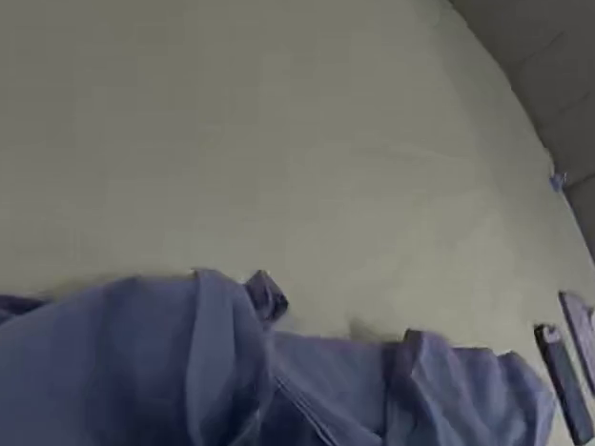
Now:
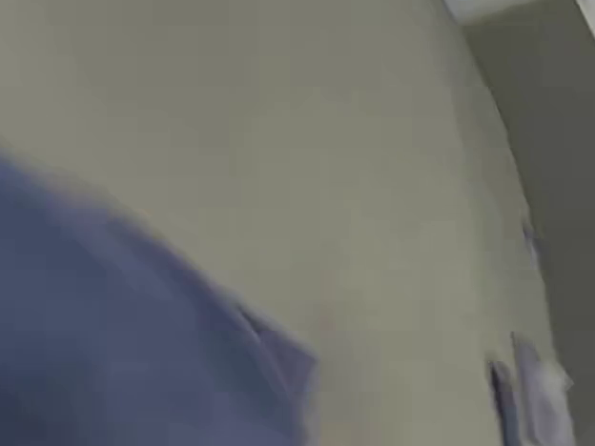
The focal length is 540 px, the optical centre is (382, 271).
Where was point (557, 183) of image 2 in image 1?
[572, 125]
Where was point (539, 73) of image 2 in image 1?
[529, 18]
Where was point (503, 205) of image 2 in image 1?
[521, 159]
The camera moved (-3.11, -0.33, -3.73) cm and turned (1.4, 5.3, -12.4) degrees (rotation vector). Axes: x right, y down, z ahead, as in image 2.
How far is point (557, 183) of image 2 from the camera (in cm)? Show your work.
Match in image 1: (572, 125)
Lens distortion: too large to triangulate
Estimated depth ≈ 107.0 cm
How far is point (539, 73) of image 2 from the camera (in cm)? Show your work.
Match in image 1: (529, 18)
Lens distortion: too large to triangulate
Estimated depth ≈ 118.5 cm
